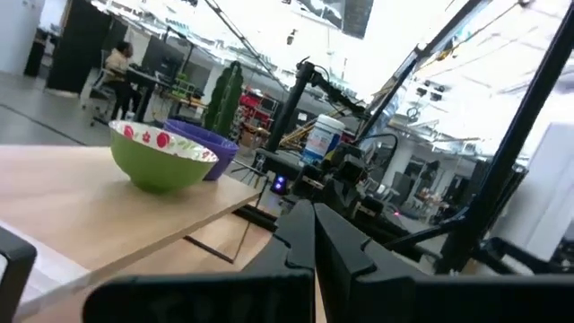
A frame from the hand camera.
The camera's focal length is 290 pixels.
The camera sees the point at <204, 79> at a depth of 382 cm.
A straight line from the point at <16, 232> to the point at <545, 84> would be 80 cm long.
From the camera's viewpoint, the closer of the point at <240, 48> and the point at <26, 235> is the point at <26, 235>.
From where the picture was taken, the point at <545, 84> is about 56 cm away.
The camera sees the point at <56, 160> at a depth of 31 cm.
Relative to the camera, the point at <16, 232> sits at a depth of 19 cm.
